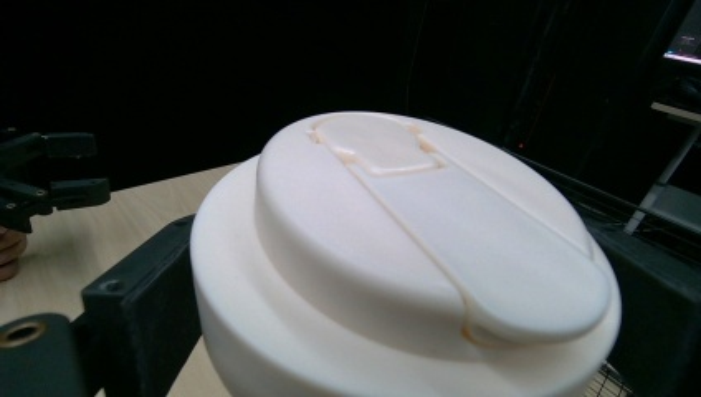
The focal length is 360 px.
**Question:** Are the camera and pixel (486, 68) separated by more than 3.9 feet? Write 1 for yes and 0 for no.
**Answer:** 1

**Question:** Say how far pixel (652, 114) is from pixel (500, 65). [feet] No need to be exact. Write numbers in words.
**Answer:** two feet

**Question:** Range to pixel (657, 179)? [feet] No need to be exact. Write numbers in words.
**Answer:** five feet

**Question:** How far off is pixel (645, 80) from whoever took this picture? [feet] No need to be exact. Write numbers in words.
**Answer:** four feet

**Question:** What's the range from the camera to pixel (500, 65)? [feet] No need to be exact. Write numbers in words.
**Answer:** five feet

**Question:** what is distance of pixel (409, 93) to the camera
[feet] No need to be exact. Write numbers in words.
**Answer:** five feet

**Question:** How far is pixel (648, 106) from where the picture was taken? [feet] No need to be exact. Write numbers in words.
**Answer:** five feet

